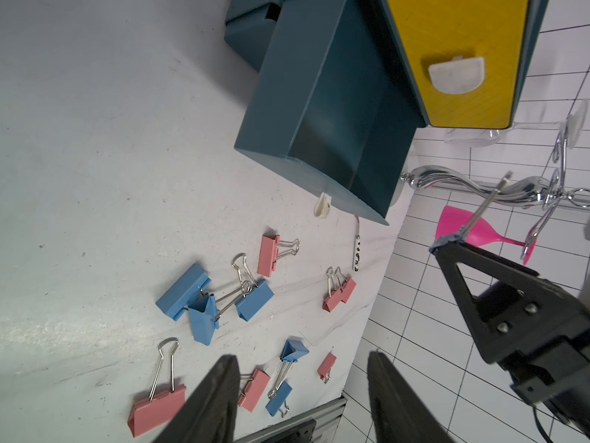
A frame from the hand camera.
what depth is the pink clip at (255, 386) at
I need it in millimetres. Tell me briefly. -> Roughly 382 mm.
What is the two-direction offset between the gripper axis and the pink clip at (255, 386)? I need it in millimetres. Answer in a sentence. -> The gripper should go 62 mm left and 295 mm down.
